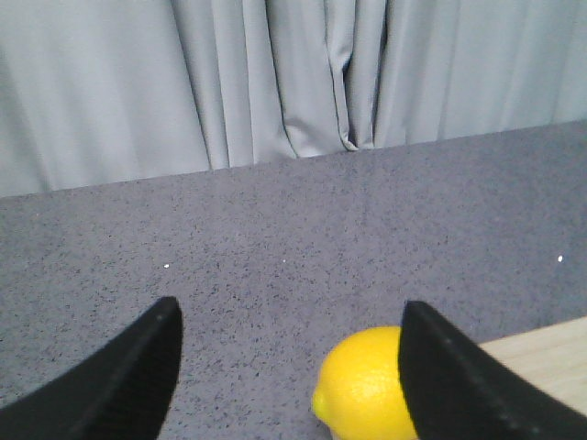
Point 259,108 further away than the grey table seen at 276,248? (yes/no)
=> Yes.
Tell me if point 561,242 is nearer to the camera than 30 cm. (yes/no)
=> No.
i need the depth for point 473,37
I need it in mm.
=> 626 mm.
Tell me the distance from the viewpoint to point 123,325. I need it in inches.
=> 15.3 in.
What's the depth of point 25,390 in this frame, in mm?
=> 340 mm.
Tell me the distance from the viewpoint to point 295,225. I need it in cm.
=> 50.3 cm.
